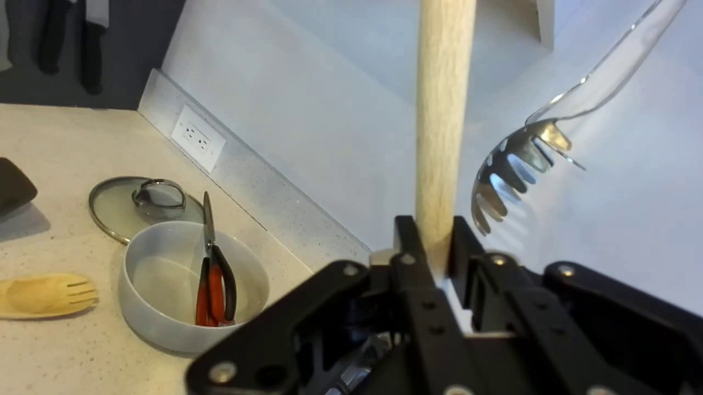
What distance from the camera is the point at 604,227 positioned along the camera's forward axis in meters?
0.519

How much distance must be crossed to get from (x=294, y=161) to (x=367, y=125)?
0.154 m

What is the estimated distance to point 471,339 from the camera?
0.093 meters

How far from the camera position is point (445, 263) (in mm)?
158

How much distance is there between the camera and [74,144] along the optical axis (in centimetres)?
66.7

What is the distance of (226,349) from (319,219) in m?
0.615

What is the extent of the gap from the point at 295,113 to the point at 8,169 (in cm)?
40.1

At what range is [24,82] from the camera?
0.666m

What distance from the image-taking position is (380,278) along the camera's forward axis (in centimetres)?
12.6

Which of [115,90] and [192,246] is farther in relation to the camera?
[115,90]

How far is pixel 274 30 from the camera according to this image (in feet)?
2.339

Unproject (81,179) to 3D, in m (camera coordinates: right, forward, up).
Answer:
(-0.412, 0.608, 0.030)

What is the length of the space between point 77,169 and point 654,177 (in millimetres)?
799

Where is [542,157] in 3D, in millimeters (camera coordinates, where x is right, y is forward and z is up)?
(117, 252, 26)

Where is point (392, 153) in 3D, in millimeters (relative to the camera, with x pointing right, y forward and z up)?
(60, 635, 73)

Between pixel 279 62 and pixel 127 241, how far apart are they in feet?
1.263

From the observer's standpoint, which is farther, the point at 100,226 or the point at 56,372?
the point at 100,226

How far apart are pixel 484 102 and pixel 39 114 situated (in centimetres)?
72.2

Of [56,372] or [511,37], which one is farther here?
[511,37]

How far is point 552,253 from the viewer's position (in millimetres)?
552

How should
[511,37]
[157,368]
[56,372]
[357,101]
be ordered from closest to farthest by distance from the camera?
[56,372] → [157,368] → [511,37] → [357,101]

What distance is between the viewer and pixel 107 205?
1.904ft

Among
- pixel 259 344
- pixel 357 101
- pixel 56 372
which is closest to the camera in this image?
pixel 259 344
